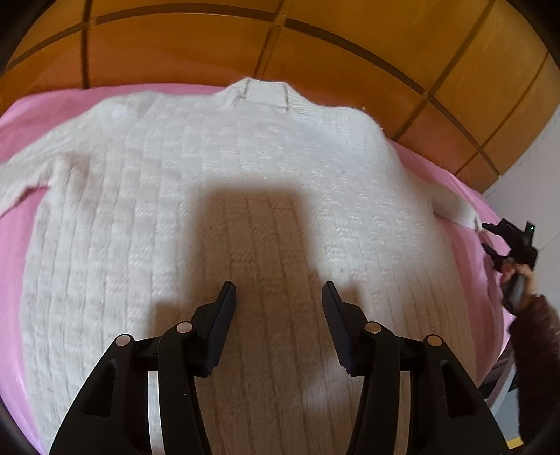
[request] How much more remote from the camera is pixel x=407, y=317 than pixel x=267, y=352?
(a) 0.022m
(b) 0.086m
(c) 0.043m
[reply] c
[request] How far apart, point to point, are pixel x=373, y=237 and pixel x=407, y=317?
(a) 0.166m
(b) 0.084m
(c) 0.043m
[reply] b
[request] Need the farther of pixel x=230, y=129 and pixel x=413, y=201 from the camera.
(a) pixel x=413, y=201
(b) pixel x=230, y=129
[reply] a
